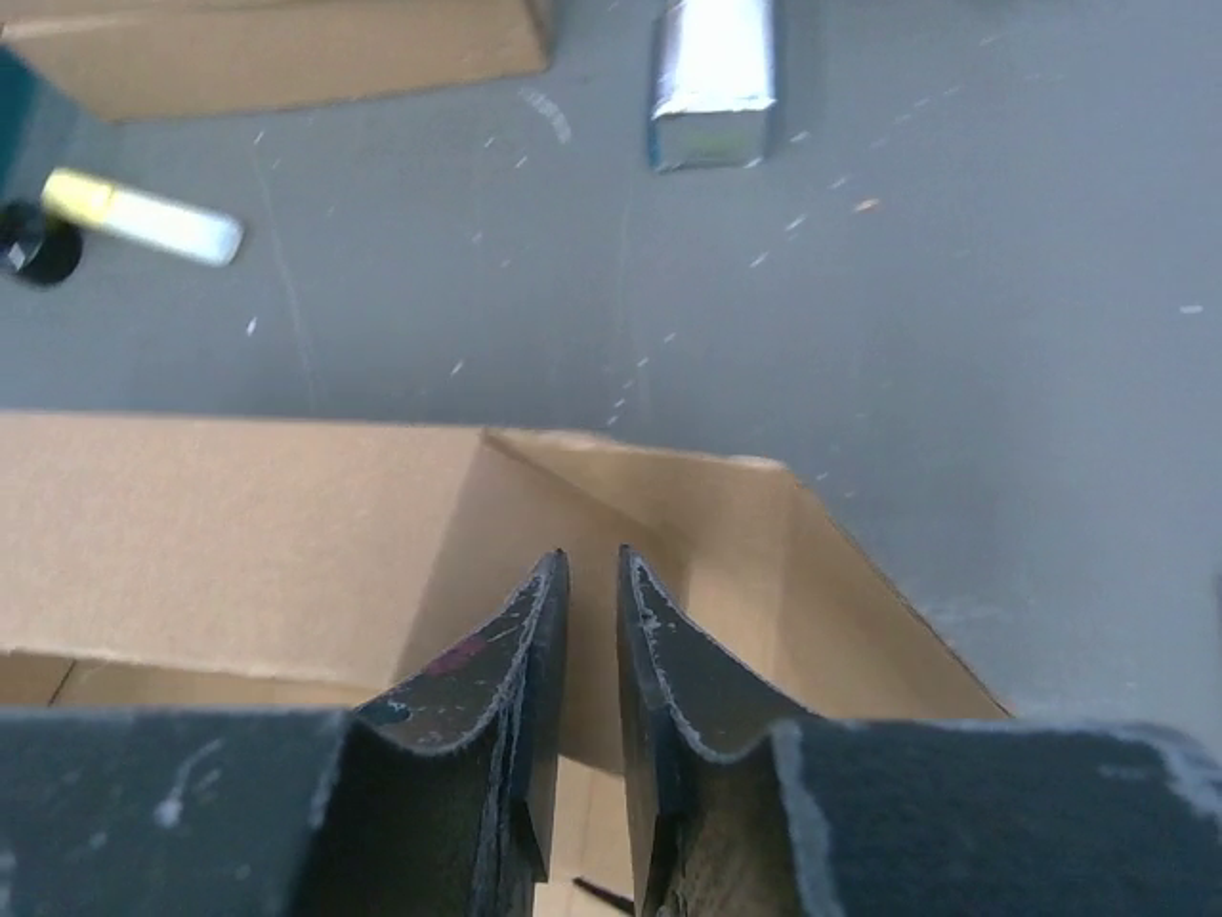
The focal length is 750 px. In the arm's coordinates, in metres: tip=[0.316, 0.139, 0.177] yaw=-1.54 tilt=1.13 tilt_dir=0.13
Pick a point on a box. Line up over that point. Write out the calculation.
Box: pixel (193, 562)
Where the gripper would land: (681, 611)
Offset right in the image: about -0.070 m
Offset up in the image: about -0.001 m
Image right, in the arm's axes = (cos(yaw), sin(yaw)) = (cos(-1.54), sin(-1.54)) = (0.031, -1.000)
Image up, in the arm's axes = (-sin(yaw), cos(yaw)) = (1.000, 0.031)
Move = offset right * image right + offset up * image up = -0.070 * (0.031, -1.000) + (-0.001) * (1.000, 0.031) = (-0.003, 0.070) m
Target = tip + move = (0.316, 0.139) + (-0.003, 0.070) = (0.313, 0.209) m
Length of the move = sqrt((-0.003)^2 + 0.070^2) = 0.070 m
Lined up already (within 0.02 m)? 0.070 >= 0.02, so no
